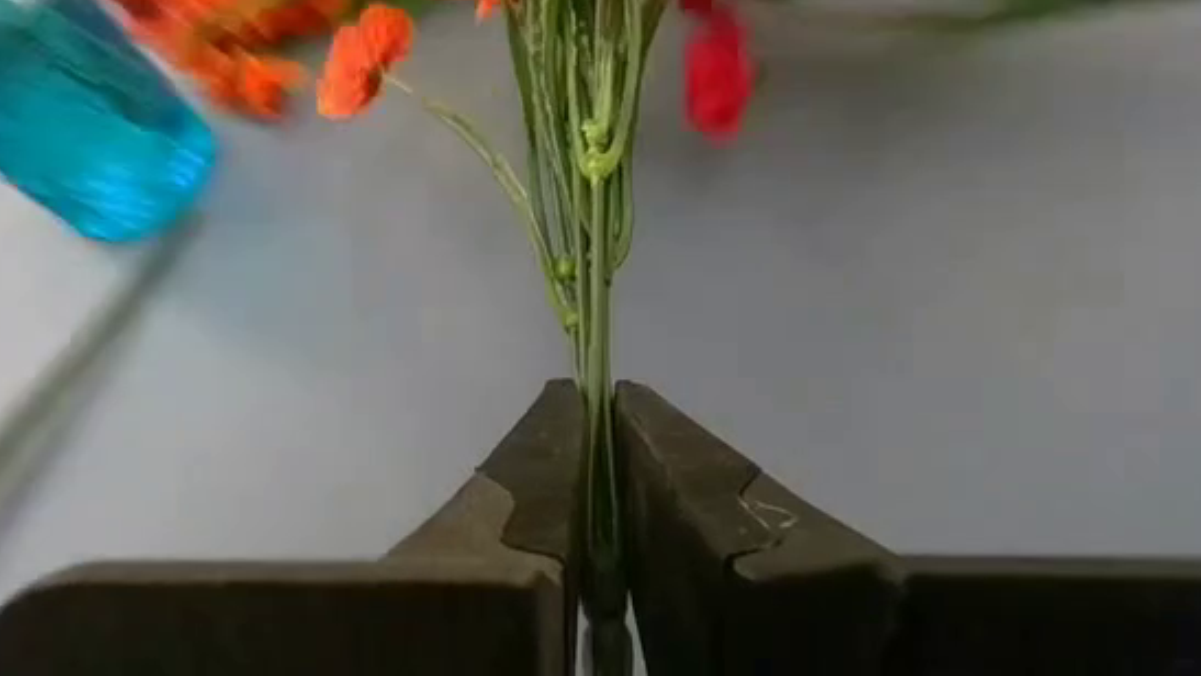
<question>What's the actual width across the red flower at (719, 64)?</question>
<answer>About 1.6 cm</answer>
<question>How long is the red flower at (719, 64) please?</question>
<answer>About 3.1 cm</answer>
